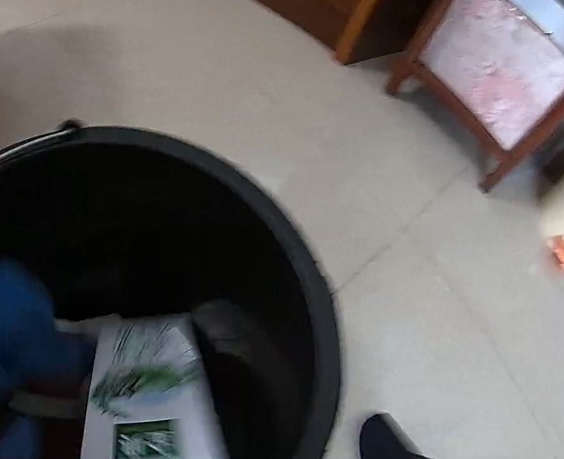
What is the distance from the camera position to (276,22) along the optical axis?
84.8 cm

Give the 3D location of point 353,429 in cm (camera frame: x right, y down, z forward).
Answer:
(9.4, 22.6, 41.4)

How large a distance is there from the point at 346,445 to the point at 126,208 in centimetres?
35.0

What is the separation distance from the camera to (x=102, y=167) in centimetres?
22.2

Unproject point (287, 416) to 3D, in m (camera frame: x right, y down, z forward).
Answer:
(0.006, 0.100, 0.198)

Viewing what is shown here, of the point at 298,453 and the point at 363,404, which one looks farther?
the point at 363,404

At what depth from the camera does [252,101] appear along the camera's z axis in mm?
650

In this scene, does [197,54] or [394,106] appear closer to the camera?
[197,54]

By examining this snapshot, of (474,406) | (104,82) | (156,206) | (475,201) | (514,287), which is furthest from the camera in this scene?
(475,201)

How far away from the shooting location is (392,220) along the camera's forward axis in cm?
60.7

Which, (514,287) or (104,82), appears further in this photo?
(514,287)

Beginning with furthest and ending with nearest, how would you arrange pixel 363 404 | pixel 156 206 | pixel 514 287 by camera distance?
pixel 514 287 > pixel 363 404 > pixel 156 206

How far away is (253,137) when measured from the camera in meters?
0.600

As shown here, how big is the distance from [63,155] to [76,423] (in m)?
0.216

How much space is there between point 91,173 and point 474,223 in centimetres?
67.3

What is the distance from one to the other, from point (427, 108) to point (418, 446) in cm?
70.5

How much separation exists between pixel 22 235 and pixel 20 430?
7.70 inches

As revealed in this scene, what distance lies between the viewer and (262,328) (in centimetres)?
25.2

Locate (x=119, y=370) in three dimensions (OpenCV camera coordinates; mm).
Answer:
(-96, 84, 210)

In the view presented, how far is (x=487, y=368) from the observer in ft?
1.751

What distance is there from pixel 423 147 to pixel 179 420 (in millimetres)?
716

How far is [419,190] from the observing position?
671mm

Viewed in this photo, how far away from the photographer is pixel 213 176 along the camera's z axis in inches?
8.59
